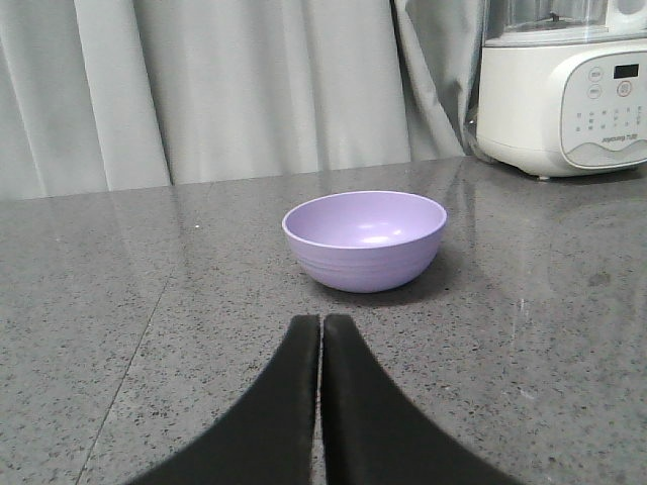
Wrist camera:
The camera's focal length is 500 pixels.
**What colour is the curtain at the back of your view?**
Light grey or white

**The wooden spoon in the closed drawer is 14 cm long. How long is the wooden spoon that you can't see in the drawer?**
The wooden spoon is 14 cm long.

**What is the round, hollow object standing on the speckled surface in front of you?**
It is a bowl.

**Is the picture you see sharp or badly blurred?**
Fairly sharp

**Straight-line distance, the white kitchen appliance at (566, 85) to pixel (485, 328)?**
361 mm

